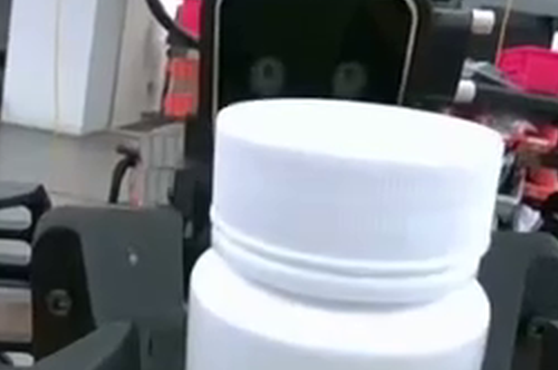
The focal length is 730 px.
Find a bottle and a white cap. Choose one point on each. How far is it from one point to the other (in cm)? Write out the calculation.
Bottle: pixel (340, 313), depth ≈ 8.2 cm
White cap: pixel (356, 181), depth ≈ 7.7 cm
Difference across the image ≈ 1.5 cm
Depth difference = 8.2 - 7.7 = 0.5 cm
Straight-line distance = sqrt(difference across the image^2 + depth difference^2) = sqrt(1.5^2 + 0.5^2) = 1.6 cm
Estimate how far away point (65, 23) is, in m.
5.191
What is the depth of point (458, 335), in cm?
8.5
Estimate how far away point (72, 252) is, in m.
0.141
